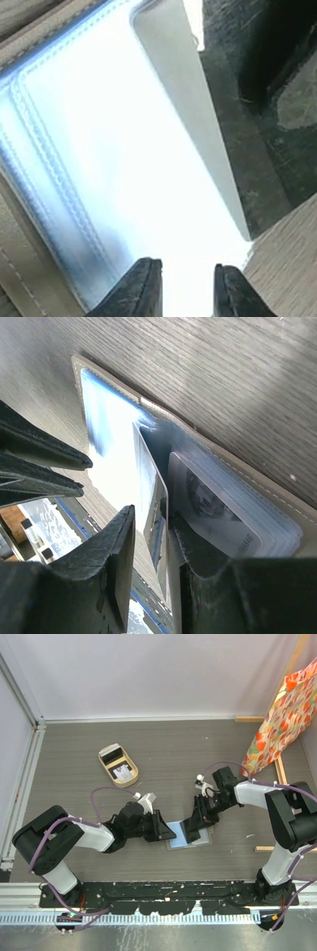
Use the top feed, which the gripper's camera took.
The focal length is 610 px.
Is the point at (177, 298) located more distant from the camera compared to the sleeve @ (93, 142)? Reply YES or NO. YES
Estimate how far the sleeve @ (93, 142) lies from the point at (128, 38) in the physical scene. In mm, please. ~26 millimetres
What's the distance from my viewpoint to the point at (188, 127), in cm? ~16.3 centimetres
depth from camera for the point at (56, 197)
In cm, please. ~13.5 centimetres
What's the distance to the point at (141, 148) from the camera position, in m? ~0.153 metres
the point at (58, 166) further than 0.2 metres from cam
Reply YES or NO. NO
